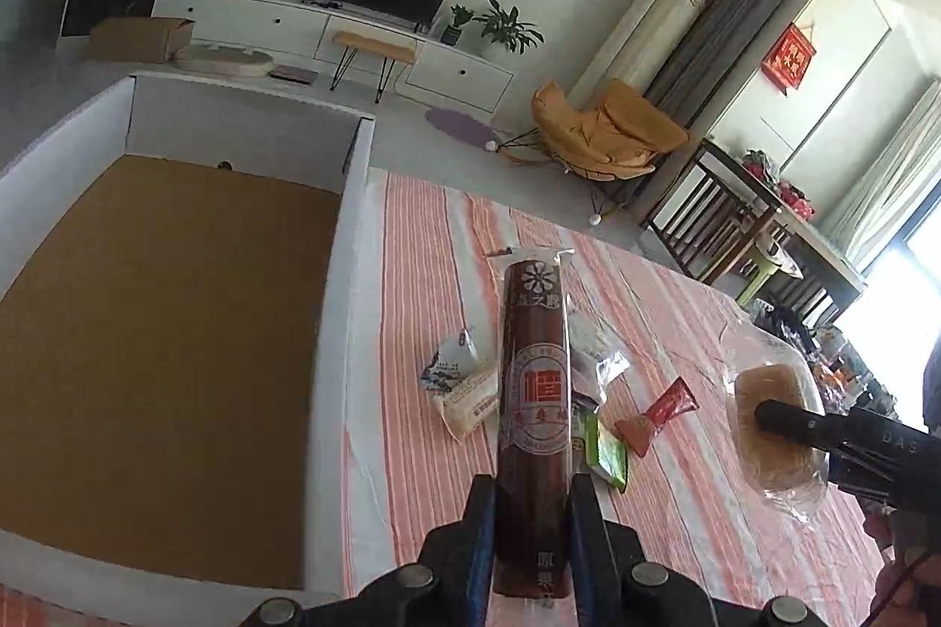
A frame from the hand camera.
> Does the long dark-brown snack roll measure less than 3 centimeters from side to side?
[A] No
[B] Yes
[B] Yes
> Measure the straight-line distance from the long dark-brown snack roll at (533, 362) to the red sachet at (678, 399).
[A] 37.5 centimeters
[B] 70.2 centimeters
[A] 37.5 centimeters
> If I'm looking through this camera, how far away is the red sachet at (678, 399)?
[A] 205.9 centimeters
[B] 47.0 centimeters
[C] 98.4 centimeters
[B] 47.0 centimeters
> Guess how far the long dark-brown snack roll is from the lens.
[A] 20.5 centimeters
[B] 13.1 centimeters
[B] 13.1 centimeters
